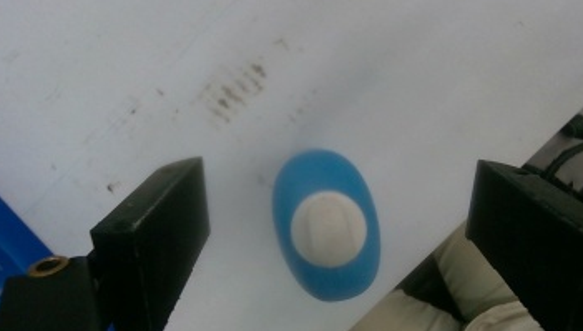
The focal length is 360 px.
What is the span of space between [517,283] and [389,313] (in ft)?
1.393

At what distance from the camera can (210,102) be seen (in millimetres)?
342

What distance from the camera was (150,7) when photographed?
342mm

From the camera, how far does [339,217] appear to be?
147 millimetres

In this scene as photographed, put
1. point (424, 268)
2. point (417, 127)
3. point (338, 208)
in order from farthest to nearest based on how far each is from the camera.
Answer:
point (424, 268), point (417, 127), point (338, 208)

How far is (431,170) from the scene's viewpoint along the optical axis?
33.7 centimetres

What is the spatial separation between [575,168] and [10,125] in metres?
1.128

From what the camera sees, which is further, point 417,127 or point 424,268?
point 424,268

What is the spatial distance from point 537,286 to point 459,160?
28.1 centimetres

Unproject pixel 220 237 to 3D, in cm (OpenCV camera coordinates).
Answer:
(-6.8, 6.8, 34.5)

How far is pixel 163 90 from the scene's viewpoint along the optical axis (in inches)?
13.52

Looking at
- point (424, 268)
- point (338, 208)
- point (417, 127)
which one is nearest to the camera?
point (338, 208)

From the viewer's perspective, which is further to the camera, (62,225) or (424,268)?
(424,268)

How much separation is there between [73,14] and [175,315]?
0.301m

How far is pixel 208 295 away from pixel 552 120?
1.205 feet

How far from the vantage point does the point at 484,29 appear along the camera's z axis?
332 mm

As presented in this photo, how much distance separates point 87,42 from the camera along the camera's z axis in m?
0.345

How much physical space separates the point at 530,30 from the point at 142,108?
1.225 feet

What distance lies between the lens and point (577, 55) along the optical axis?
32.9cm

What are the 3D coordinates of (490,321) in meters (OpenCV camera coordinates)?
(0.242, 0.189, 0.425)

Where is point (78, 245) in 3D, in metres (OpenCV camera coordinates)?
(-0.204, 0.077, 0.350)

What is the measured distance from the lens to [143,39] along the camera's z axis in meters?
0.343

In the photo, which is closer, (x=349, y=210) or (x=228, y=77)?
(x=349, y=210)
